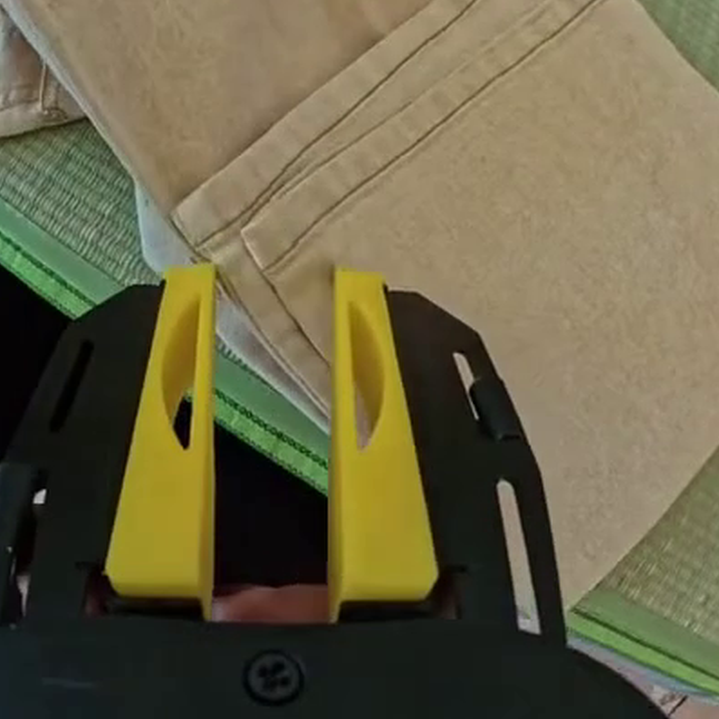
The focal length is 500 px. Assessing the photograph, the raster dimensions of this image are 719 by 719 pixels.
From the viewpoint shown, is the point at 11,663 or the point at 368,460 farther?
the point at 368,460

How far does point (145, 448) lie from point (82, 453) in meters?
0.010

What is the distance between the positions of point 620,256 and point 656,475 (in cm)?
9.5

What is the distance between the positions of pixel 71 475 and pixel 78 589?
19 millimetres

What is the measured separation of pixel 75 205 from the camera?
0.198 meters

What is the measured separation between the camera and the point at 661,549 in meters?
0.226

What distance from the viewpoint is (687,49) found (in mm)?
209

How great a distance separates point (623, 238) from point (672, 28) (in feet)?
0.457

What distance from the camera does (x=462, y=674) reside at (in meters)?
0.052

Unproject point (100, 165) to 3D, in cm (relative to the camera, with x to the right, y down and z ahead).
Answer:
(-11.8, -8.7, 19.8)

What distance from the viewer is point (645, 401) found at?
7.70 inches

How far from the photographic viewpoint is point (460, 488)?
7.8 cm

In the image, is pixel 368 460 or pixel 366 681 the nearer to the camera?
pixel 366 681

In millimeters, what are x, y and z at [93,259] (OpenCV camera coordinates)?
(-118, -42, 200)

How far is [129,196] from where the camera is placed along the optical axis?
0.200 metres

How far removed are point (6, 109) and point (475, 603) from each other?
27.2 cm

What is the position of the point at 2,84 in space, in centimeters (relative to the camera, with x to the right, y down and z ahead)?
(-17.7, -13.5, 18.5)

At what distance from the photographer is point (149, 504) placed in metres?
0.068

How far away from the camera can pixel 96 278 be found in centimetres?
20.0

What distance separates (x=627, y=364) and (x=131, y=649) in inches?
7.81
